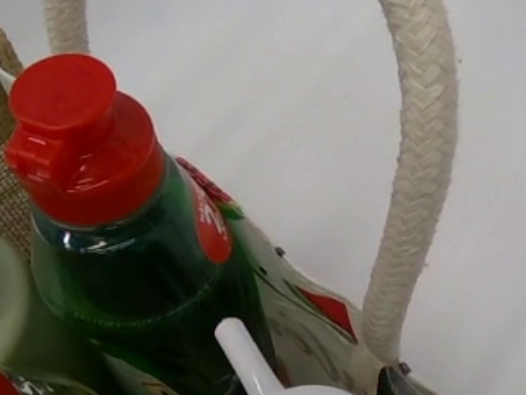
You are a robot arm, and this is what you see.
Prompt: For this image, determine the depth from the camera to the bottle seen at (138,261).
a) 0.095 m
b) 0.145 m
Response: b) 0.145 m

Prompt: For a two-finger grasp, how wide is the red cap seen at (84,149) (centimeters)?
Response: 2.8 cm

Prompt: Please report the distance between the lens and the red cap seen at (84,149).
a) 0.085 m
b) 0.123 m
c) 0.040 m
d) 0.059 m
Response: b) 0.123 m

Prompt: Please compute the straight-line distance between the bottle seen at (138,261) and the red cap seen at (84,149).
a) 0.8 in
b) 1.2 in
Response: b) 1.2 in

